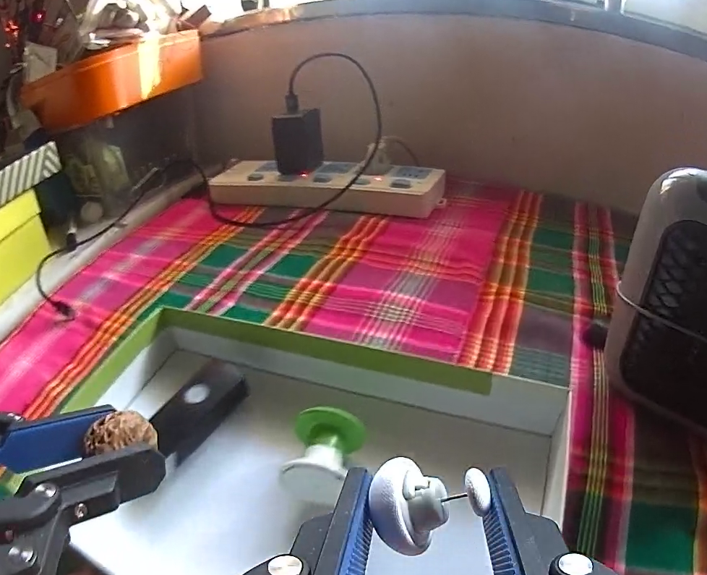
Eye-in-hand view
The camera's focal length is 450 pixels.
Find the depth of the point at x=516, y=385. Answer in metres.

0.18 metres

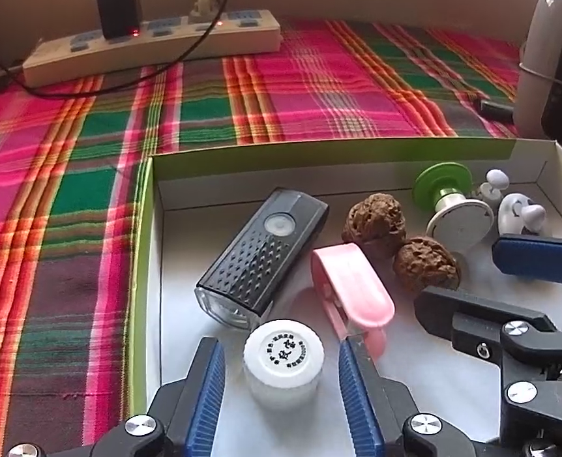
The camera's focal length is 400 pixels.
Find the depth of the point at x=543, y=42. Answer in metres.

0.21 metres

